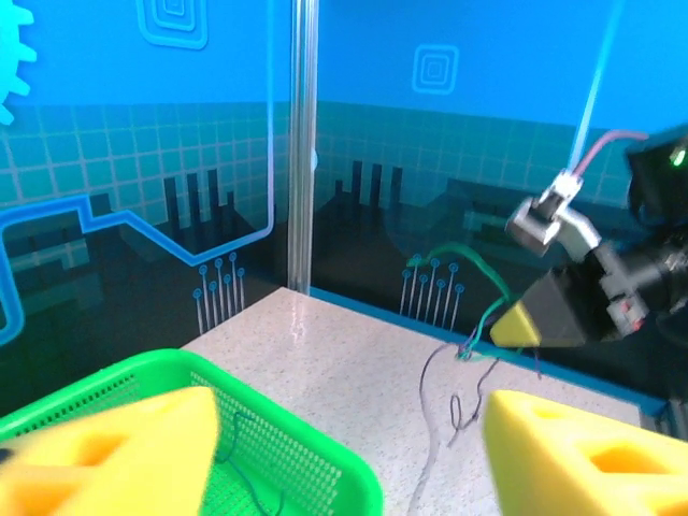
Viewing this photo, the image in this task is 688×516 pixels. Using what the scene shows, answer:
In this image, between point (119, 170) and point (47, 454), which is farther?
point (119, 170)

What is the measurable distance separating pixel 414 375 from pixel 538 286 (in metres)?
0.401

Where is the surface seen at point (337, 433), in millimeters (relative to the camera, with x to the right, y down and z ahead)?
(-9, 240, 568)

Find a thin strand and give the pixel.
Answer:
[457, 415]

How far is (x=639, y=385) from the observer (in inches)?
27.06

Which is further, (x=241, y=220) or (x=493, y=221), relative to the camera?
(x=241, y=220)

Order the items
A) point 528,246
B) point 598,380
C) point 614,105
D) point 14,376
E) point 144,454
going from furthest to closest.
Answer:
point 598,380 → point 614,105 → point 14,376 → point 528,246 → point 144,454

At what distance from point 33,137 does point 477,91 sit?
2.032 feet

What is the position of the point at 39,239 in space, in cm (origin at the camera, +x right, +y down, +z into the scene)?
(-36.0, -2.2, 48.9)

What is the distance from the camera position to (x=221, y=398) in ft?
1.676

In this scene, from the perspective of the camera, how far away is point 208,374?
1.723 ft

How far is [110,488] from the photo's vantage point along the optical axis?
0.183 feet

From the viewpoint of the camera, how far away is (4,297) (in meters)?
0.472

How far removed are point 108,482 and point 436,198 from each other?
2.478ft

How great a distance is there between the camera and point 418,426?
58.9 centimetres

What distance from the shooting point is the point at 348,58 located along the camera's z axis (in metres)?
0.770

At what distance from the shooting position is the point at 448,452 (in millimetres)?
550

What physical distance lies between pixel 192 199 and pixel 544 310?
550 millimetres
